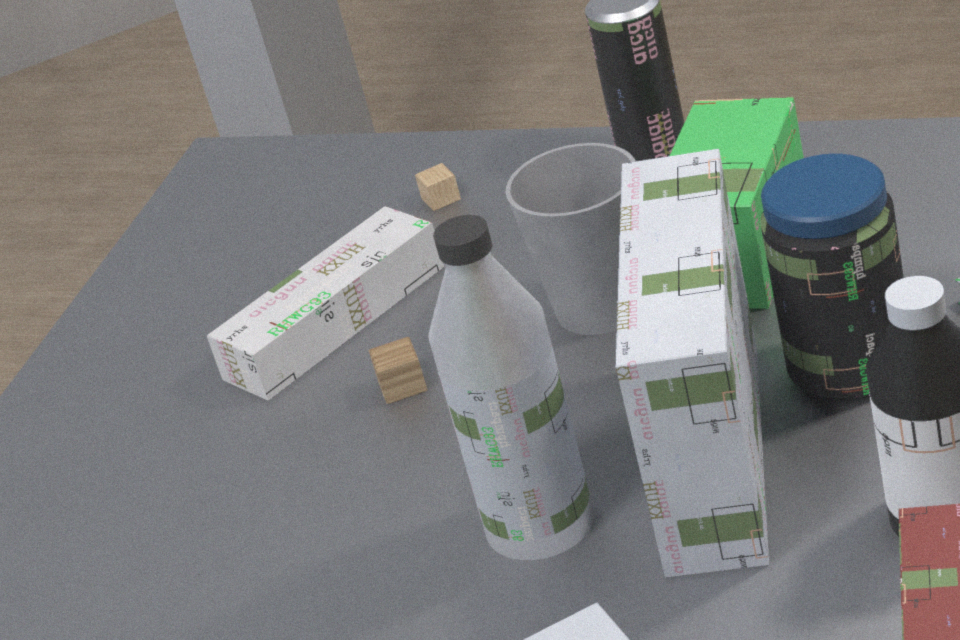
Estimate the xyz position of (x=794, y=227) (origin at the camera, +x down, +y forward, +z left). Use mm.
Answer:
(-53, 1265, -181)

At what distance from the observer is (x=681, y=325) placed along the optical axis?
116.9cm

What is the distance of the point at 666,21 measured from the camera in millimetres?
3668

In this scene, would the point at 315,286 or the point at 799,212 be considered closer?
the point at 799,212

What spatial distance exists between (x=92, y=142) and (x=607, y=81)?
2353 millimetres

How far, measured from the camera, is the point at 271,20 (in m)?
2.577

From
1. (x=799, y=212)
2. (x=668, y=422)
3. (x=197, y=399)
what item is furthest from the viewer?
(x=197, y=399)

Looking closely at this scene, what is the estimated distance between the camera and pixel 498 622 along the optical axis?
4.060 feet

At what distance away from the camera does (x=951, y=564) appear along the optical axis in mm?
1051

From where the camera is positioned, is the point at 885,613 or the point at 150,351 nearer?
the point at 885,613

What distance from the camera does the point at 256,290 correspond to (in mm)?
1584

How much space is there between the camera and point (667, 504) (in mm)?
1205

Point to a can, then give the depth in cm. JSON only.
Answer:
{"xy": [636, 75], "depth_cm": 153.8}

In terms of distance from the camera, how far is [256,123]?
263.8 cm

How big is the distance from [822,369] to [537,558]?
207 mm

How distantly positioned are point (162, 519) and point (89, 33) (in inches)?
111.88

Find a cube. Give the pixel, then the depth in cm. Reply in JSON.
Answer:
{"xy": [438, 186], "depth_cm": 161.0}

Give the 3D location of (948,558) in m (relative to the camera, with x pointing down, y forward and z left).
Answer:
(0.115, 1.055, -0.225)

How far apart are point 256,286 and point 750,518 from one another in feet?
1.673
